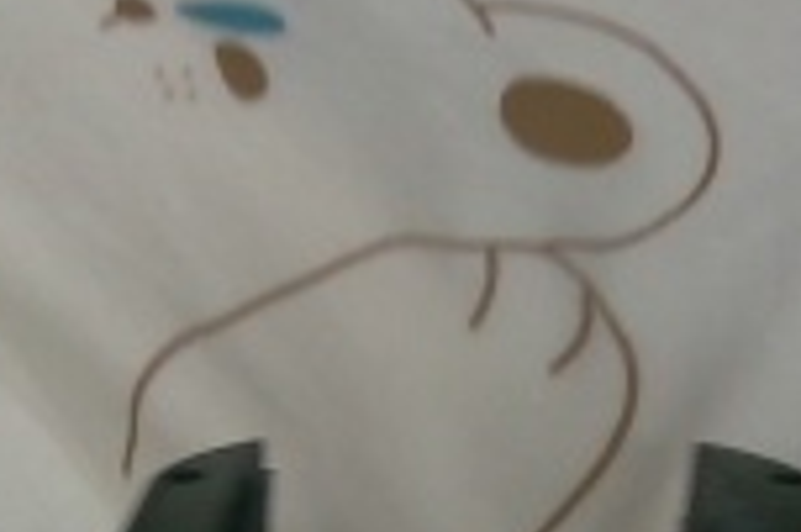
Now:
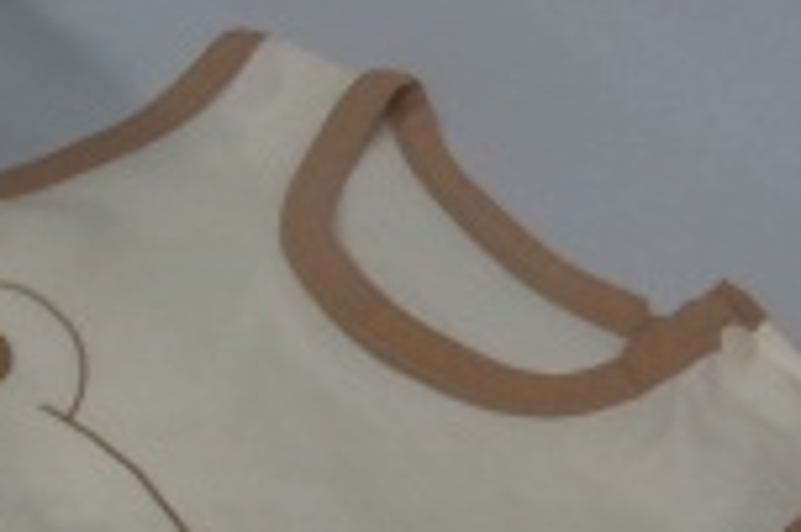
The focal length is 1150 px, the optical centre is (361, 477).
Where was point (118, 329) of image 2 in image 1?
out of view
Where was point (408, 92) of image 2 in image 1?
out of view
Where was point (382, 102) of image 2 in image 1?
out of view
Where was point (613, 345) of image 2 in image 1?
out of view
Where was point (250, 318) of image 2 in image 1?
out of view
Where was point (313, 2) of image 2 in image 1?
out of view
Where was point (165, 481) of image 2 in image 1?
out of view
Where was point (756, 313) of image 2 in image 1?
out of view
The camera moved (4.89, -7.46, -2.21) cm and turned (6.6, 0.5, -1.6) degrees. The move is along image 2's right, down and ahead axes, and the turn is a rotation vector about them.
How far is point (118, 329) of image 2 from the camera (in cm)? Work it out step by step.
Same point in image 1: out of view, so can't triangulate
Depth ~ 25.8 cm
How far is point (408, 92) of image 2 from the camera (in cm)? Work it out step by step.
Same point in image 1: out of view, so can't triangulate
Depth ~ 31.0 cm
